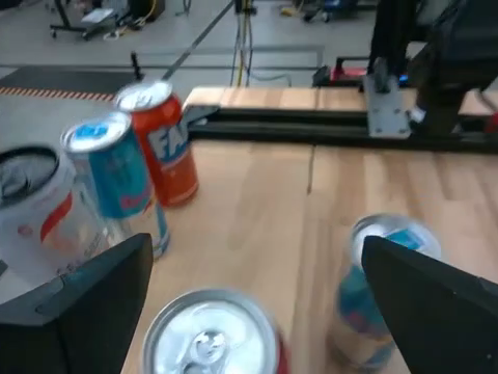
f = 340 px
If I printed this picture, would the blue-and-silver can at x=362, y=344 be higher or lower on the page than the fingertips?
lower
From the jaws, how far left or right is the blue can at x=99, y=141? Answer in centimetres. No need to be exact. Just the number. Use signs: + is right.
-10
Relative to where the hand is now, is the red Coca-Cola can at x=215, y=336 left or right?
left
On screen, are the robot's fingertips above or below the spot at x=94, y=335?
above
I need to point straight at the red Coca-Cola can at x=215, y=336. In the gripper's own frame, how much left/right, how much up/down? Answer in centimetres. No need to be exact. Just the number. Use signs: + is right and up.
(-2, -5)
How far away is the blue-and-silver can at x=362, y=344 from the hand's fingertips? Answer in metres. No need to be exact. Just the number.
0.18
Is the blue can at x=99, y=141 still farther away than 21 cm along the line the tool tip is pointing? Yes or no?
no
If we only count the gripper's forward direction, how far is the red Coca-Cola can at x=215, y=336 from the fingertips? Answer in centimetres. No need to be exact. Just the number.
1
